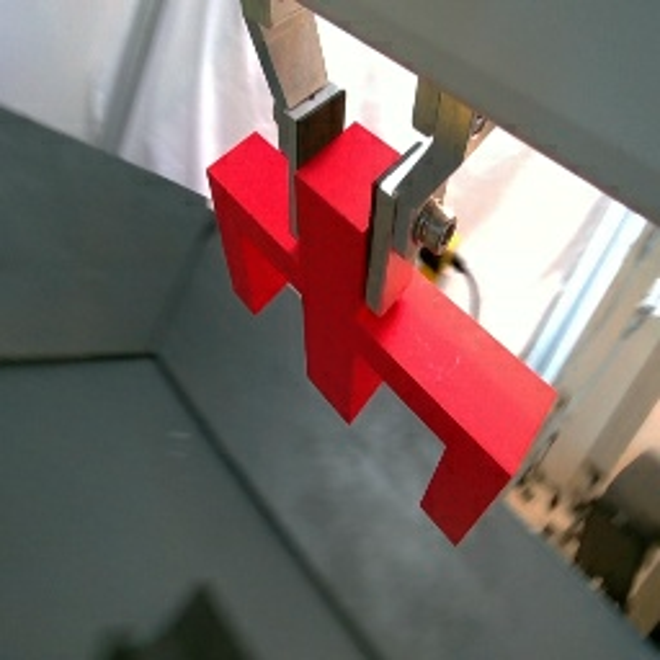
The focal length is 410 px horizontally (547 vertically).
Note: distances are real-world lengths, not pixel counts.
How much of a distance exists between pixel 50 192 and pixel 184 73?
15.59 inches

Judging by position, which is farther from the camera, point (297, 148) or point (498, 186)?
point (498, 186)

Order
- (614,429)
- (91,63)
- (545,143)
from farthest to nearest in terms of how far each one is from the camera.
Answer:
(614,429) > (91,63) > (545,143)

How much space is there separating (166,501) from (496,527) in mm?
369

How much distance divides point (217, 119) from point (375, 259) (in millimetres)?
693

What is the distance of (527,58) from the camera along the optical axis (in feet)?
0.208

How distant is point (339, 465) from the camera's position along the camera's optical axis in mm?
500

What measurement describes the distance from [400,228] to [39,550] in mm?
342

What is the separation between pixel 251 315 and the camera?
1.973ft

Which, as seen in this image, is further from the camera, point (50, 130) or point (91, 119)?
point (91, 119)

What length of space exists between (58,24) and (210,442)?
72.4 centimetres

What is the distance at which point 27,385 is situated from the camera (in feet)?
1.354

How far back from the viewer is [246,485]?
1.622ft

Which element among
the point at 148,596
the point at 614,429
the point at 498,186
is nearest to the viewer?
the point at 148,596

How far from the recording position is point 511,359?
139mm

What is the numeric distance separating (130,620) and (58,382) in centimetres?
22.9

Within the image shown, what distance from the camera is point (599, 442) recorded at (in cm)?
234.3

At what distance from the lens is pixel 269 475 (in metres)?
0.494

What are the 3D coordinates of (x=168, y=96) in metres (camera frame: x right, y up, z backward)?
(-0.300, 0.347, -0.785)

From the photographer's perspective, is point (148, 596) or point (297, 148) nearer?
point (297, 148)

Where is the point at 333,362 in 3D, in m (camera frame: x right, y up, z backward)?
(0.005, -0.010, -0.179)

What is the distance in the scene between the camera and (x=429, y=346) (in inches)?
5.57

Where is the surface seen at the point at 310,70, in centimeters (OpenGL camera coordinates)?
(-0.4, 6.2, -12.8)
